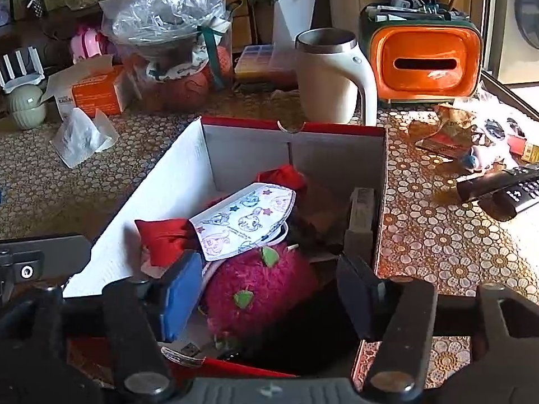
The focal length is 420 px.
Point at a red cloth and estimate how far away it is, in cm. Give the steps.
Location: (166, 239)
Edge pixels: (144, 246), (193, 229)
Size in the image = sqrt((193 - 144)^2 + (246 - 229)^2) = 52 px
Real size ≈ 4.3 cm
Distance = focal length * real size / size in the image = 420 * 4.3 / 52 = 34.7 cm
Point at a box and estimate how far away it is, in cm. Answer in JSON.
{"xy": [101, 92], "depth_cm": 67.1}
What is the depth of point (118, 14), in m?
0.572
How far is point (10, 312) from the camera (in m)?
0.076
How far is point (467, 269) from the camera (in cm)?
37.0
